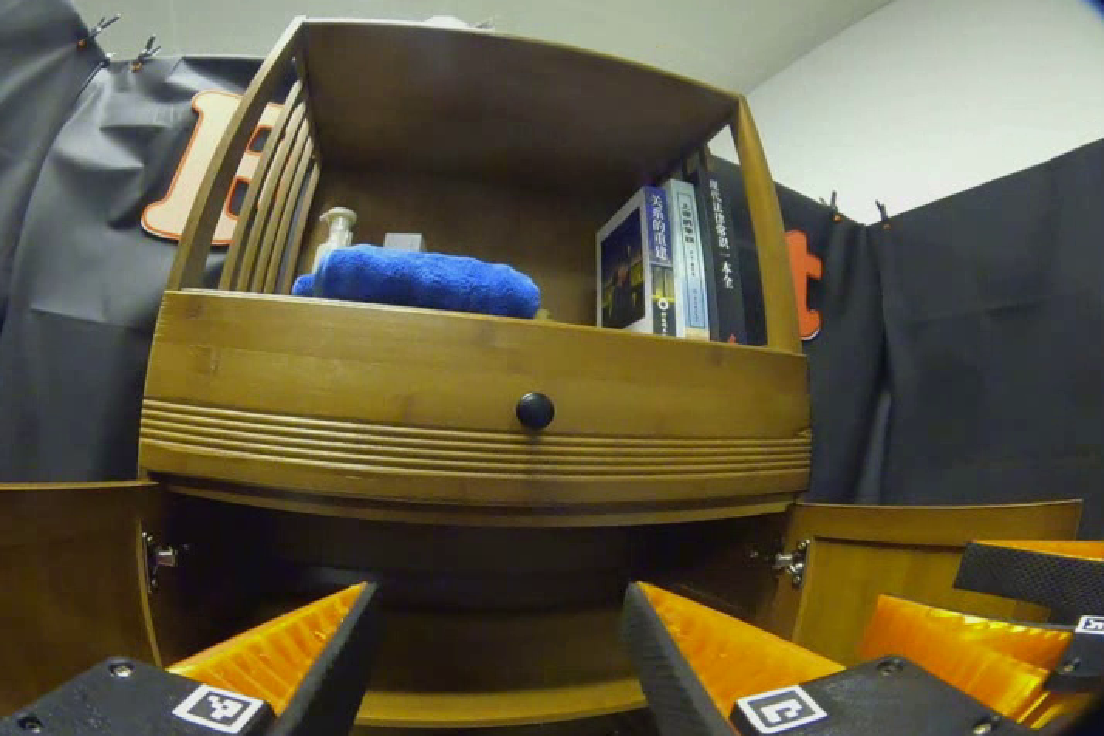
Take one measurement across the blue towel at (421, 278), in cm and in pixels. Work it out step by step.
Real size: about 17.4 cm
Opposite edges: (317, 268), (539, 290)
Size in the image = sqrt((539 - 317)^2 + (290 - 268)^2) = 223 px
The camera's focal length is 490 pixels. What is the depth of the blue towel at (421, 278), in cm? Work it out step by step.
Depth = focal length * real size / size in the image = 490 * 17.4 / 223 = 38.2 cm
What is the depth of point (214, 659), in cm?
8.3
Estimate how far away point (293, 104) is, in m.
0.518
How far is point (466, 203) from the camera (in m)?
0.761
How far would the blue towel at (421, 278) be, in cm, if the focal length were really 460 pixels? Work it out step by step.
Depth = focal length * real size / size in the image = 460 * 17.4 / 223 = 35.9 cm
